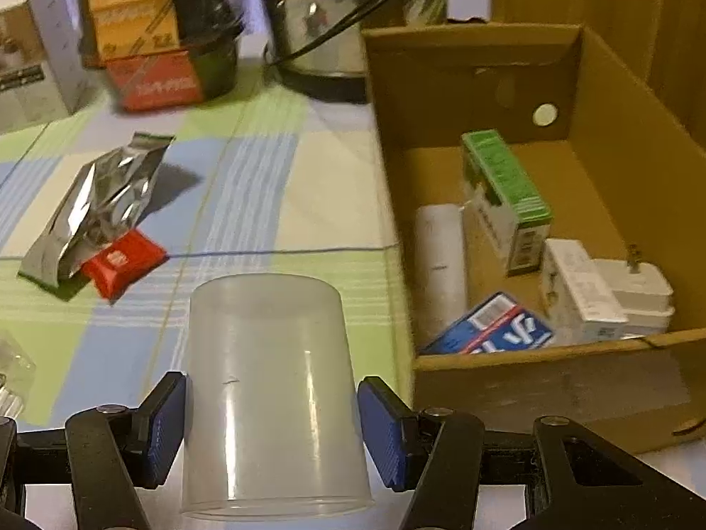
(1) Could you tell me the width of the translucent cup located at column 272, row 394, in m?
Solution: Around 0.043m across.
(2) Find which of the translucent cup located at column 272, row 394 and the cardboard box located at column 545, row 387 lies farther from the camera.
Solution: The cardboard box is the farther one.
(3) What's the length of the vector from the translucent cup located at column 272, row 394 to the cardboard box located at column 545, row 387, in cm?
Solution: Roughly 13.5cm.
